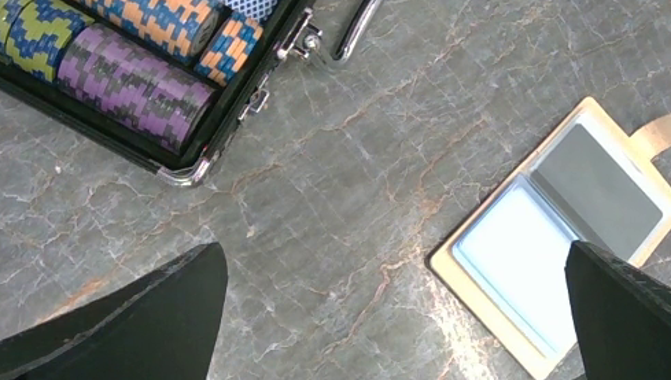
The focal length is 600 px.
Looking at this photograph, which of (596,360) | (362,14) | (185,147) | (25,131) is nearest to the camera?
(596,360)

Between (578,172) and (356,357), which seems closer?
(356,357)

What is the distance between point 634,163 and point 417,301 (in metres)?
0.172

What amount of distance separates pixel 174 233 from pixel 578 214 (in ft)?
0.792

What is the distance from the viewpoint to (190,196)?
34.1 cm

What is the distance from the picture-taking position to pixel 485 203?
0.360 meters

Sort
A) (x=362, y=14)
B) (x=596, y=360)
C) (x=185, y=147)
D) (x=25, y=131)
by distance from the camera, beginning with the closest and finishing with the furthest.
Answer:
(x=596, y=360) → (x=185, y=147) → (x=25, y=131) → (x=362, y=14)

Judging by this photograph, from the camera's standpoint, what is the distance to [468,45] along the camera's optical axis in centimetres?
37.4

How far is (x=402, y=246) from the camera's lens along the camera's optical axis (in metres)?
0.354

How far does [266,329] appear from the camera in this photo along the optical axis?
33.8 centimetres

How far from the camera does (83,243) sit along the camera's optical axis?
332mm

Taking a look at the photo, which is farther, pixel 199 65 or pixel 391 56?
pixel 391 56

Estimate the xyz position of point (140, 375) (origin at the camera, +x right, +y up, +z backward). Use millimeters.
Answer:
(-32, -31, -104)

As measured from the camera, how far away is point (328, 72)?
358mm

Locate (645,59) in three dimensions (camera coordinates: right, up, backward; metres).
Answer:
(0.216, 0.091, -0.390)

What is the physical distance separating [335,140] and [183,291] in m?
0.239

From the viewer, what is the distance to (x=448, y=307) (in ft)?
1.157

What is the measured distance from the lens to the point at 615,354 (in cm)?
11.1

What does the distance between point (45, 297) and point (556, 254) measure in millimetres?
287

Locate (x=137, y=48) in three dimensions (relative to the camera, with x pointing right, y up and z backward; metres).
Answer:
(-0.096, 0.070, -0.306)

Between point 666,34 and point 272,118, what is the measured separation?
0.923 ft

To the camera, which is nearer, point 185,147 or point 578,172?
point 185,147

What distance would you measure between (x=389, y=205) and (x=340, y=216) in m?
0.030
